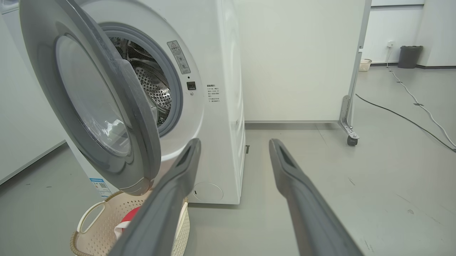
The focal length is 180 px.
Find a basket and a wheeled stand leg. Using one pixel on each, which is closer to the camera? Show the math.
Basket: pixel (92, 241), depth: about 47.0 cm
Wheeled stand leg: pixel (352, 139), depth: about 87.7 cm
Depths: 47.0 < 87.7
Closer: basket
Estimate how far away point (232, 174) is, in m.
0.547
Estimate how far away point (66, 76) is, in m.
0.474
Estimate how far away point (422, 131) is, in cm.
93.2
